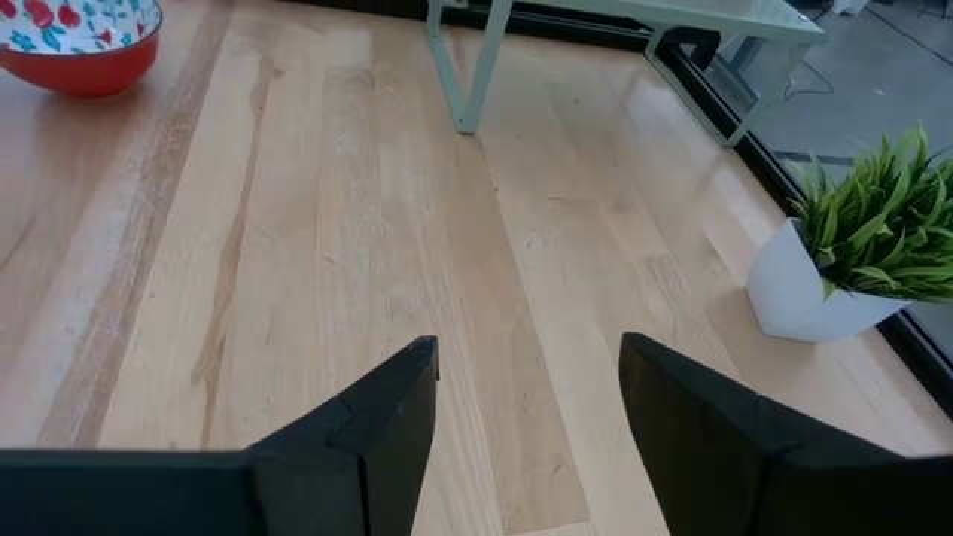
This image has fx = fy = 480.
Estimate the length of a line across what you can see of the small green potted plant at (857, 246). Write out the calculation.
True size ~ 9.4 cm
Edge pixels: (835, 185), (883, 318)
Apparent size = sqrt((883 - 835)**2 + (318 - 185)**2) = 141 px
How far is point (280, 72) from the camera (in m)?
0.446
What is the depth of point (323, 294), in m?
0.300
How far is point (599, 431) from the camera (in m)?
0.280
